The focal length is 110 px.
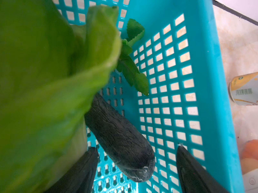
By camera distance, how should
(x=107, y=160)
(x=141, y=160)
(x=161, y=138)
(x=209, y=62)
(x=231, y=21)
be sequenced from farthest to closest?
(x=231, y=21) → (x=107, y=160) → (x=161, y=138) → (x=141, y=160) → (x=209, y=62)

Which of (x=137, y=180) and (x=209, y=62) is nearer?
(x=209, y=62)

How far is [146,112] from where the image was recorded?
14.6 centimetres

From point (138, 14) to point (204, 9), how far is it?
0.222ft

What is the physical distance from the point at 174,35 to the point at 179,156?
0.101 meters

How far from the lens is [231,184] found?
0.224 ft

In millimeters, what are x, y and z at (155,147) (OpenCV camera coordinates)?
(33, 59, 135)

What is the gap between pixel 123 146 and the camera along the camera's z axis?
0.100m

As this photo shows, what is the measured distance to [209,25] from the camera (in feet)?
0.245

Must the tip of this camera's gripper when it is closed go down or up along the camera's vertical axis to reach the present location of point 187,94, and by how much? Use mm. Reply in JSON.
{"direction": "up", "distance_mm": 49}

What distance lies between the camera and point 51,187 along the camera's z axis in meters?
0.061

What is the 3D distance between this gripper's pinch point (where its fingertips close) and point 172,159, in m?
0.048

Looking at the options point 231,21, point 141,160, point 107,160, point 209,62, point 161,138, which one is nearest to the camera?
point 209,62

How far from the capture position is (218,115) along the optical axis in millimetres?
72

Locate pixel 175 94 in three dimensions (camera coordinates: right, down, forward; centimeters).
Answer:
(4.6, -0.2, 10.4)

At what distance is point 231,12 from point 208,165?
445mm

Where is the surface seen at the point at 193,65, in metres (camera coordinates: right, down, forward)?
(0.053, -0.024, 0.085)

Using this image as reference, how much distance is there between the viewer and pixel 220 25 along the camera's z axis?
0.835ft

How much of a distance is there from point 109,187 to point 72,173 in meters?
0.101

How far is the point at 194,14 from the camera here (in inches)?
3.13

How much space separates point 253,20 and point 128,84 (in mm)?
552

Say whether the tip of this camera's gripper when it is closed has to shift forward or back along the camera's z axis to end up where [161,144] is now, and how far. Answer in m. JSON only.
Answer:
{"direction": "forward", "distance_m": 0.031}

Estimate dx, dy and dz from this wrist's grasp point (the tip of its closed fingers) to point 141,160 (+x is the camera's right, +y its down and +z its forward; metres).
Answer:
(0.006, 0.006, 0.001)

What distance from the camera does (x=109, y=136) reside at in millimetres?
105

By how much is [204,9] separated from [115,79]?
121 millimetres

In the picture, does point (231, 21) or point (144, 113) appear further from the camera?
point (231, 21)
